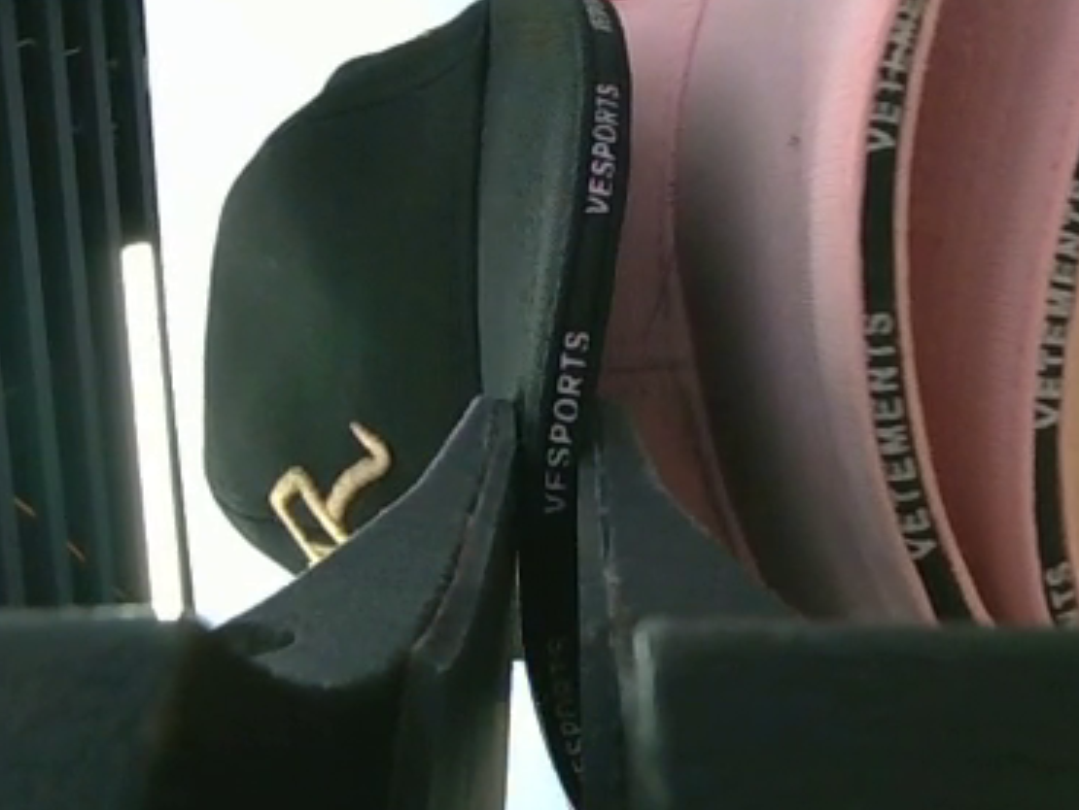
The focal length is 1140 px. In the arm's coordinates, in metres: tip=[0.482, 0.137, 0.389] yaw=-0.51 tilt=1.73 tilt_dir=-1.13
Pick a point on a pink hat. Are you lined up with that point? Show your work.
Pink hat: pixel (780, 333)
Going straight down, the gripper lands at: (800, 442)
Error right in the picture ≈ 0.001 m
Error up in the picture ≈ -0.013 m (measured parallel to the ground, though from here the point appears above the landing spot)
Picture right, in the arm's axes = (cos(yaw), sin(yaw)) = (cos(-0.51), sin(-0.51)) = (0.873, -0.488)
Picture up, in the arm's axes = (-sin(yaw), cos(yaw)) = (0.488, 0.873)
Move = error right · picture right + error up · picture up = 0.001 · (0.873, -0.488) + (-0.013) · (0.488, 0.873) = (-0.005, -0.012) m
Goal = tip + move = (0.482, 0.137) + (-0.005, -0.012) = (0.477, 0.125) m
Length of the move = √((-0.005)² + (-0.012)²) = 0.013 m
Lined up (within 0.02 m)? 0.013 < 0.02, so yes
